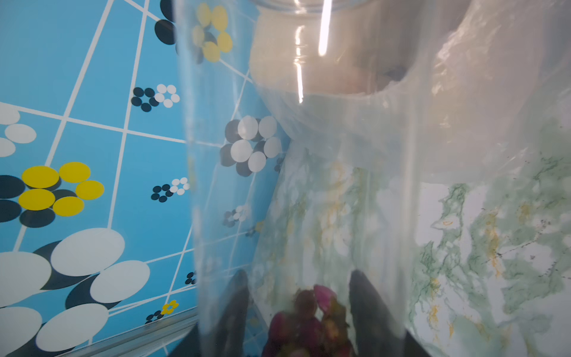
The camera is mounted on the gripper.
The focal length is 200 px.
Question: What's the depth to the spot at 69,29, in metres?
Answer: 0.261 metres

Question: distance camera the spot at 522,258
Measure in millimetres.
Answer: 246 millimetres

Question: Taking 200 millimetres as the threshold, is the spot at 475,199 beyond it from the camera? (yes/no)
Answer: Yes

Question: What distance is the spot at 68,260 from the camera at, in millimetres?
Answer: 343 millimetres

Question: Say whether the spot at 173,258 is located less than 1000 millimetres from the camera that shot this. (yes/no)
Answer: Yes

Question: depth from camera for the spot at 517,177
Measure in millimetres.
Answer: 256 millimetres

